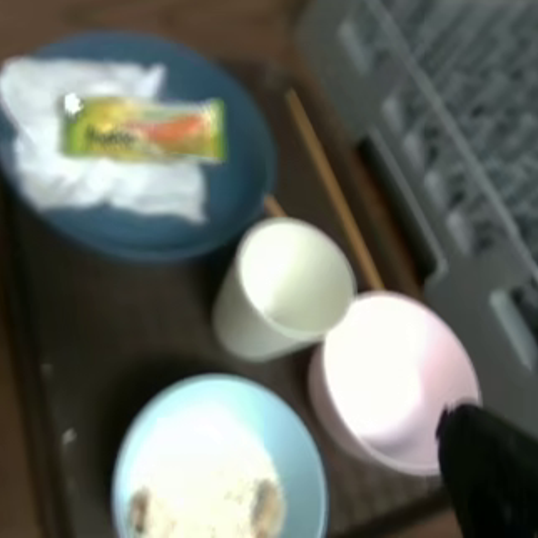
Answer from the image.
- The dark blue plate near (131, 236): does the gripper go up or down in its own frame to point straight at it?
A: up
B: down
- B
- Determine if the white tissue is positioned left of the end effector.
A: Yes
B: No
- A
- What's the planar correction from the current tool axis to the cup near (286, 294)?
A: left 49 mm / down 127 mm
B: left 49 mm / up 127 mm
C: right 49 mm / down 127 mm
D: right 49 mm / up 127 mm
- C
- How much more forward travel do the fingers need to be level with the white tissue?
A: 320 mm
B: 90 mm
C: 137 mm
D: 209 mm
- A
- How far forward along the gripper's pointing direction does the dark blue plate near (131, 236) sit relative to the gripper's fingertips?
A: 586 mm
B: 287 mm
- B
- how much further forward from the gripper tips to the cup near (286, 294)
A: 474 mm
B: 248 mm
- B
